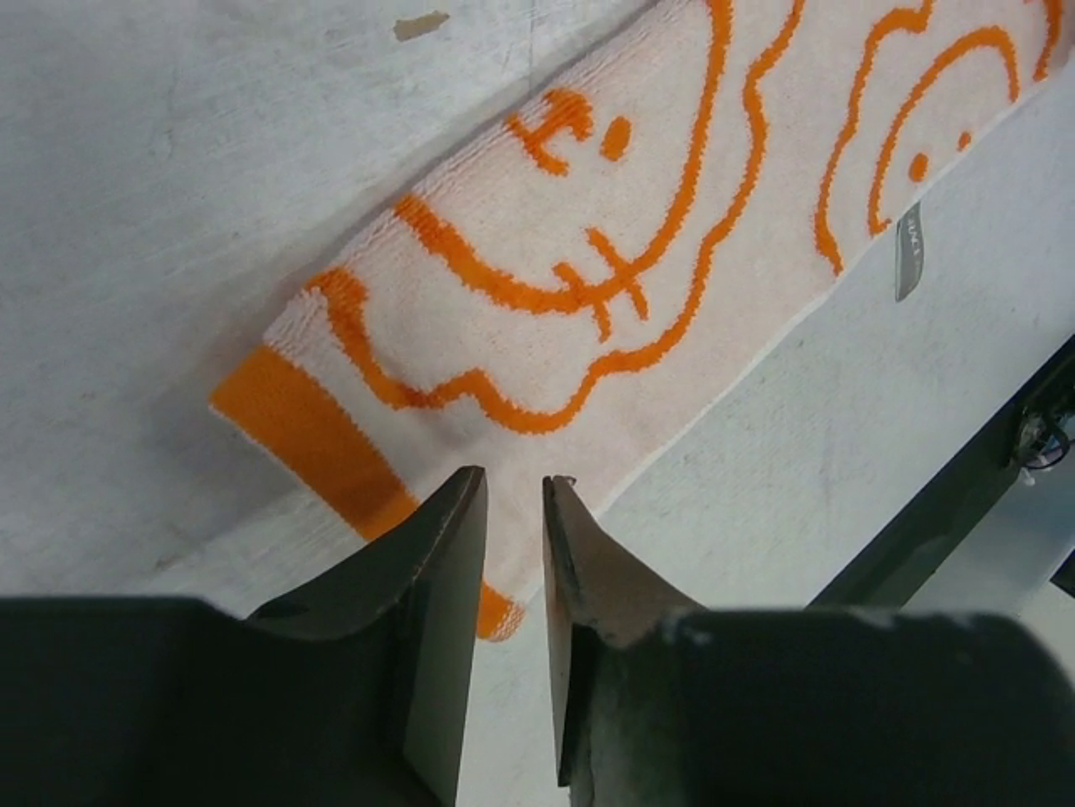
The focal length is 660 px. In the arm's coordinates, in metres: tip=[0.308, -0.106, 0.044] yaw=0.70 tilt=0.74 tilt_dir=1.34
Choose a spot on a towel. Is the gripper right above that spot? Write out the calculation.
Towel: at (550, 306)
Spot straight below the gripper: (453, 440)
Gap right in the image ≈ 0.029 m
Gap up in the image ≈ 0.030 m
Image right, in the arm's axes = (cos(yaw), sin(yaw)) = (cos(0.70), sin(0.70)) = (0.765, 0.644)
Image up, in the arm's axes = (-sin(yaw), cos(yaw)) = (-0.644, 0.765)
Move = gap right · image right + gap up · image up = 0.029 · (0.765, 0.644) + 0.030 · (-0.644, 0.765) = (0.003, 0.042) m
New position = tip + move = (0.308, -0.106) + (0.003, 0.042) = (0.311, -0.064) m
Length of the move = √(0.003² + 0.042²) = 0.042 m
Lined up (within 0.02 m)? 0.042 ≥ 0.02, so no
